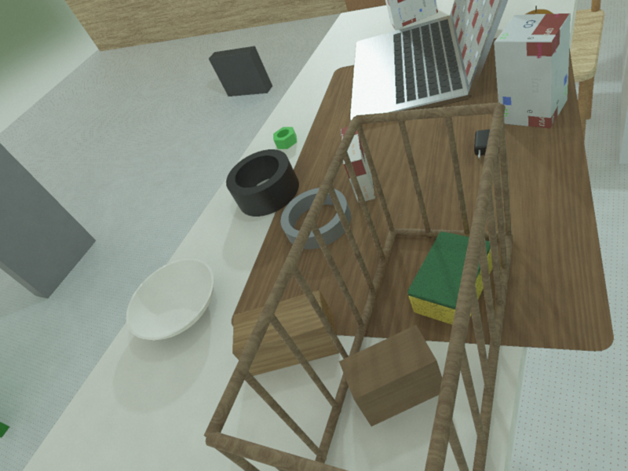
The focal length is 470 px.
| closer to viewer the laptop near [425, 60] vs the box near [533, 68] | The box. |
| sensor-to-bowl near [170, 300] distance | 26.8 inches. |
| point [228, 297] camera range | 25.6 inches. |
